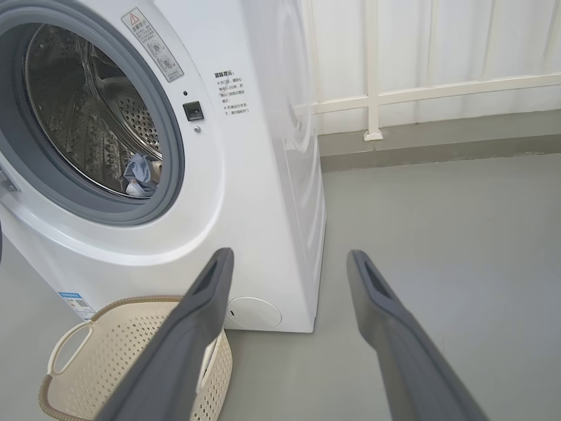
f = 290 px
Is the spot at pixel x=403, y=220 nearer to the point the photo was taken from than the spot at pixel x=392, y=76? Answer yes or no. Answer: Yes.
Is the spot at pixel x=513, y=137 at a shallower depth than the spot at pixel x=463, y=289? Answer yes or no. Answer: No.
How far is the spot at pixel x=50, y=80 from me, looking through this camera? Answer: About 0.464 m from the camera.
